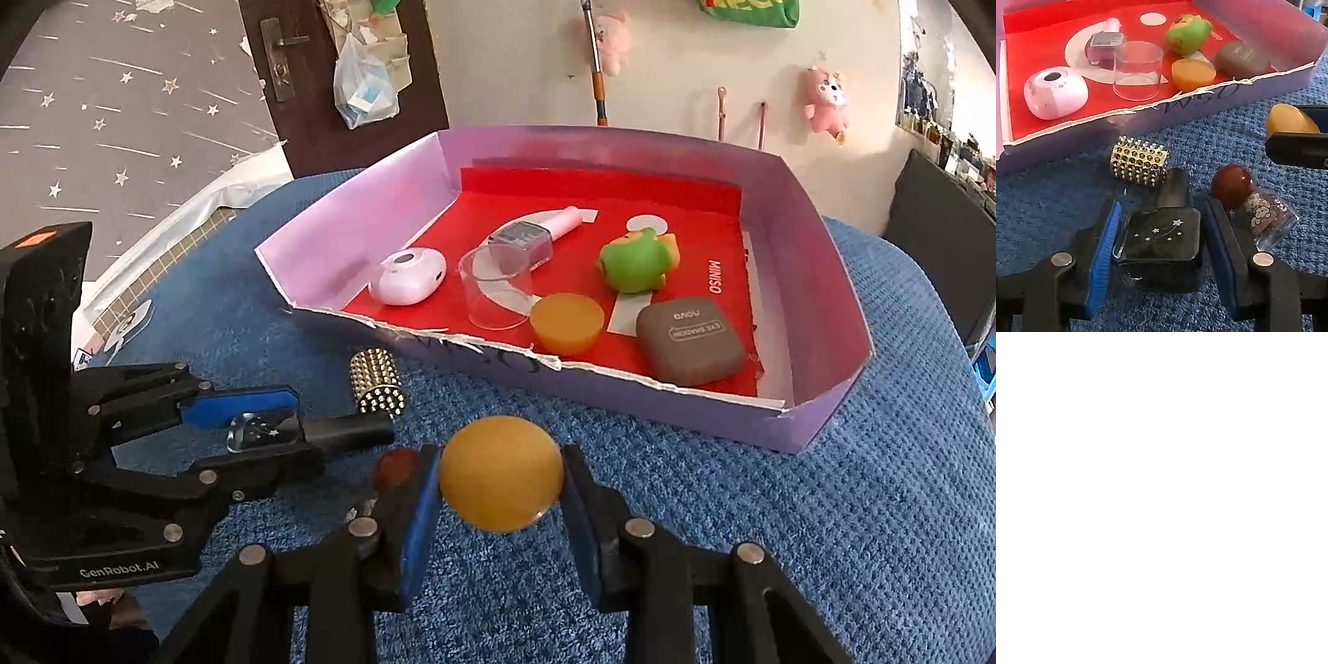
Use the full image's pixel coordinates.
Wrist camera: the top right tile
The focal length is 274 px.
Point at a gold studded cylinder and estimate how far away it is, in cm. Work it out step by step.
Position in the image: (1140, 161)
Edge pixels: (1110, 155), (1166, 169)
Size in pixels = sqrt((1166 - 1110)^2 + (169 - 155)^2) = 58 px
Actual size ≈ 3.3 cm
Distance from the camera = focal length * actual size / size in pixels = 274 * 3.3 / 58 = 15.6 cm
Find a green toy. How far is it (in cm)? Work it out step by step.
Position in the image: (1187, 34)
Edge pixels: (1173, 23), (1202, 45)
Size in pixels = sqrt((1202 - 1173)^2 + (45 - 23)^2) = 36 px
Actual size ≈ 3.5 cm
Distance from the camera = focal length * actual size / size in pixels = 274 * 3.5 / 36 = 26.6 cm
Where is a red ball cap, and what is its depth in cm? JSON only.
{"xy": [1232, 186], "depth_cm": 14.4}
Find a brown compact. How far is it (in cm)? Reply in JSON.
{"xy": [1243, 58], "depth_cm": 23.6}
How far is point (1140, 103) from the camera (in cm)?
20.9
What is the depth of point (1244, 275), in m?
0.072
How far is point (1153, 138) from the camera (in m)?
0.186
